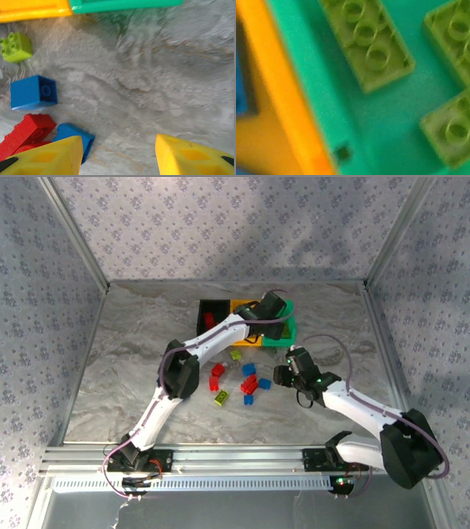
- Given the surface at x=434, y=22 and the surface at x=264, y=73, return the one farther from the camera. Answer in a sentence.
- Of the surface at x=434, y=22 and the surface at x=264, y=73, the more remote from the camera is the surface at x=434, y=22.
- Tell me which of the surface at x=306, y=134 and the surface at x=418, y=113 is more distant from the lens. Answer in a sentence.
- Between the surface at x=418, y=113 and the surface at x=306, y=134, the one that lies farther from the camera is the surface at x=418, y=113.
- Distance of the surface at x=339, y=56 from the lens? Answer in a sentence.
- From where the picture was taken, the surface at x=339, y=56 is about 197 millimeters away.
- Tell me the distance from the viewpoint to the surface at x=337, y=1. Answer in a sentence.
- The estimated depth of the surface at x=337, y=1 from the camera is 184 millimeters.
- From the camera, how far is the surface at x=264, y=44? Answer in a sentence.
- From where the picture was taken, the surface at x=264, y=44 is about 125 millimeters away.
